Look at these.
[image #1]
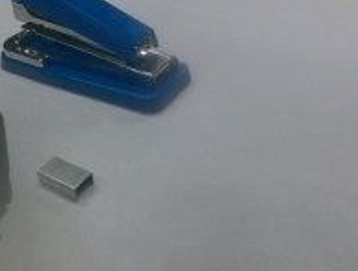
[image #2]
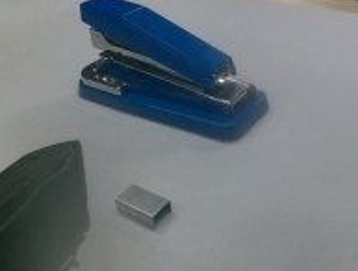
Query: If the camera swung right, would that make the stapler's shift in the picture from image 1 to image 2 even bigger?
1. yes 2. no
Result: 2
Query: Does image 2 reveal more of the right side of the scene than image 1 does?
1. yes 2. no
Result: 2
